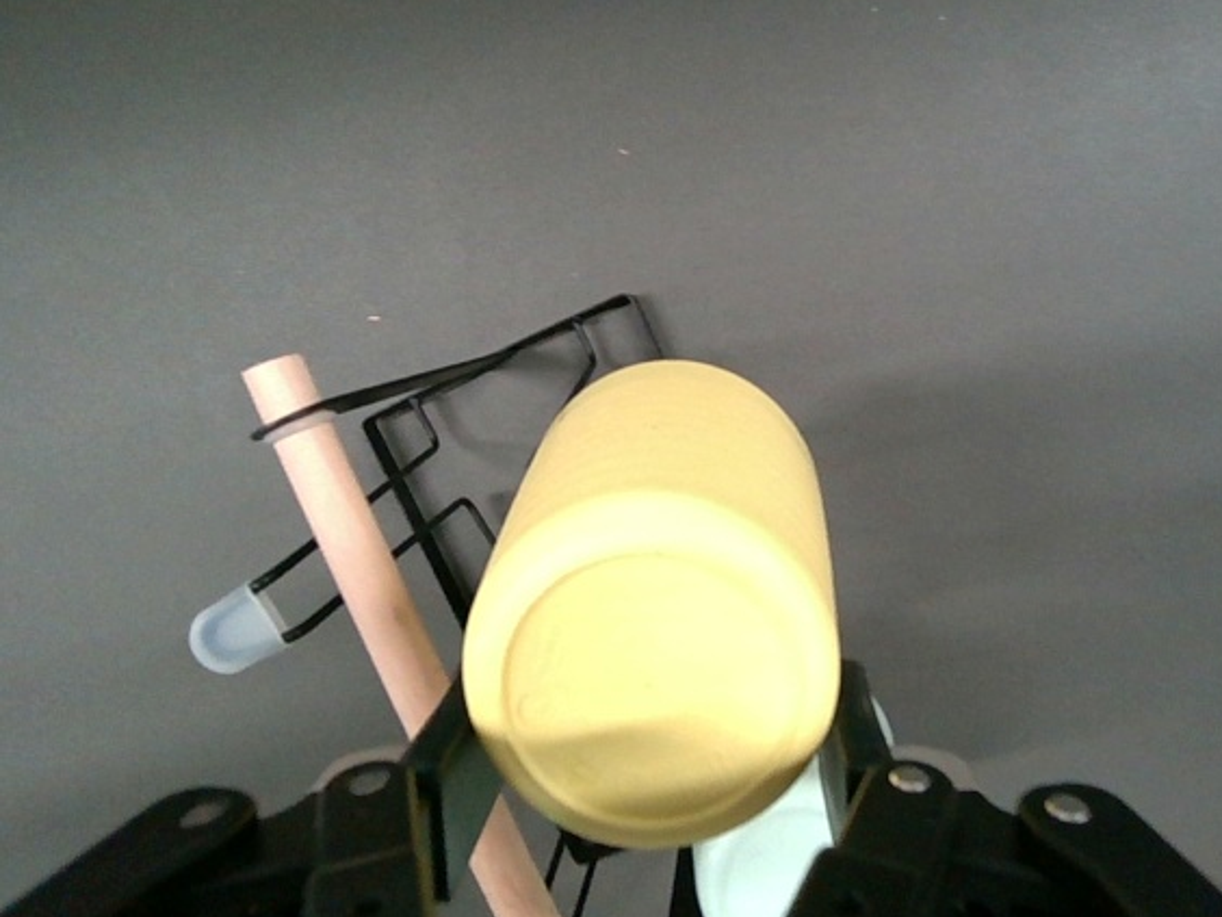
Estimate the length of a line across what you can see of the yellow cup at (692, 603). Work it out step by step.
Real span ≈ 5.7 cm
Edges: (475, 603), (833, 603)
Apparent span = 833 - 475 = 358 px
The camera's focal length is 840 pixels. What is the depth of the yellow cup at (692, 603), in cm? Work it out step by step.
Depth = focal length · real span / apparent span = 840 · 5.7 / 358 = 13.4 cm
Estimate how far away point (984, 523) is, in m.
0.366
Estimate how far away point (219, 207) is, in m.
0.359
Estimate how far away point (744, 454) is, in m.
0.152
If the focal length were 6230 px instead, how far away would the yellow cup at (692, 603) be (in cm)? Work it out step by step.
Depth = focal length · real span / apparent span = 6230 · 5.7 / 358 = 99.2 cm
